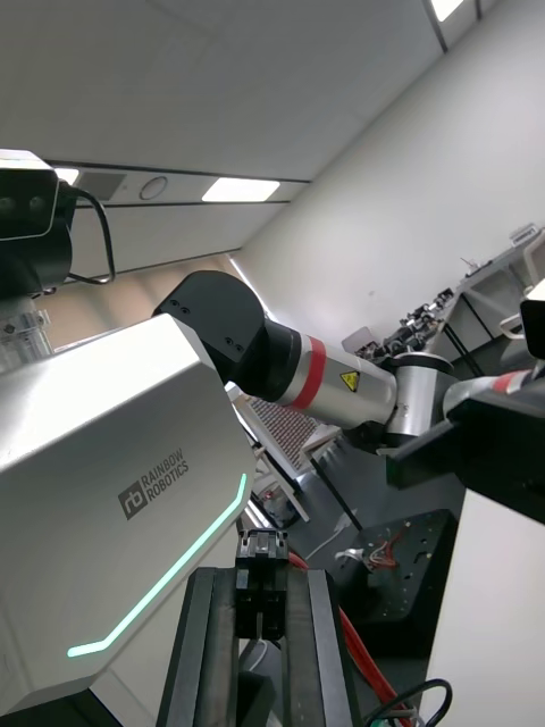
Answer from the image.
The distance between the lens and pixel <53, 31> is 6 feet.
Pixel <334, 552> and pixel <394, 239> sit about 12 feet from each other.
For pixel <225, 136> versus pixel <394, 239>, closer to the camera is pixel <225, 136>.
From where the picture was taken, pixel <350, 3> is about 9 feet away.
